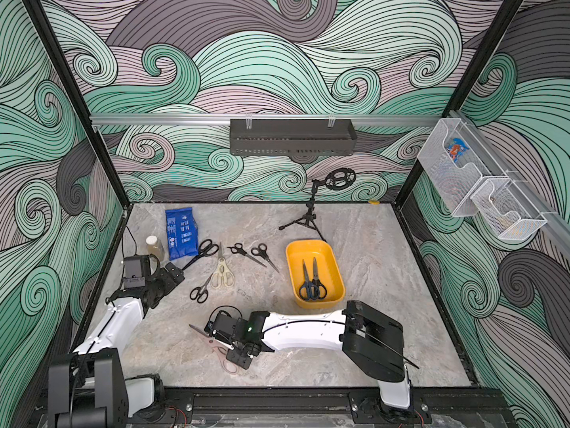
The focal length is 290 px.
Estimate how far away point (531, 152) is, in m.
0.691
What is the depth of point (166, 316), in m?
0.916
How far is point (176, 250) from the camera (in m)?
1.059
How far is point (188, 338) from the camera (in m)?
0.873
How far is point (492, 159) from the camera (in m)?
0.761
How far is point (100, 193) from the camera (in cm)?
108.7
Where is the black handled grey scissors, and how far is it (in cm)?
(201, 294), 95.9 cm
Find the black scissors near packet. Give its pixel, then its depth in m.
(206, 248), 1.078 m
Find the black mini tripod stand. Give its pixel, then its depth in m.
(341, 179), 0.920 m
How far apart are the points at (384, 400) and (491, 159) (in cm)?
67.1
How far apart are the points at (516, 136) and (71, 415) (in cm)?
110.4
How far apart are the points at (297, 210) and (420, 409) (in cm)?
75.5
